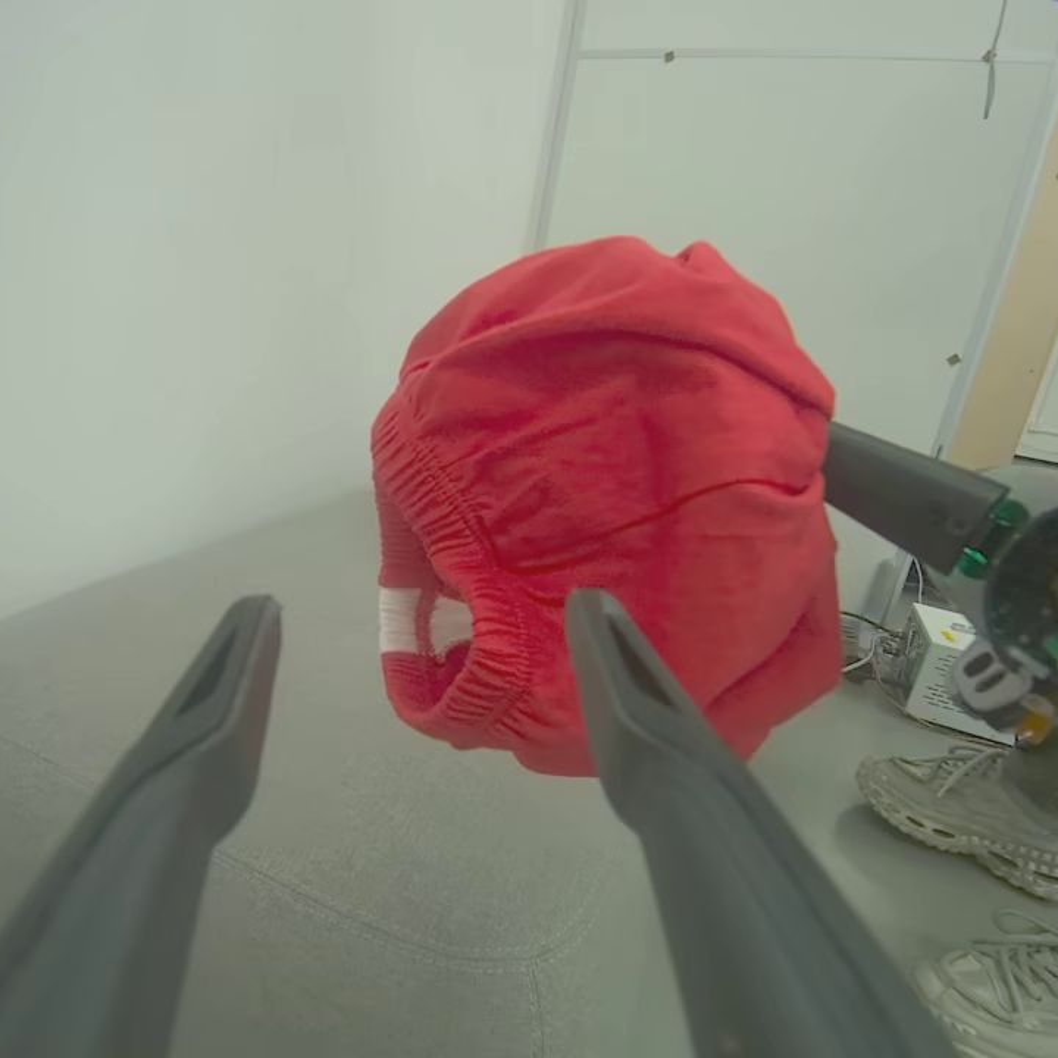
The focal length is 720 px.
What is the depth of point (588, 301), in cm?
15.9
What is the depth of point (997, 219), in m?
1.225
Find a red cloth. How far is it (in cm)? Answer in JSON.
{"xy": [601, 431], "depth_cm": 16.4}
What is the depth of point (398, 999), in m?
0.345
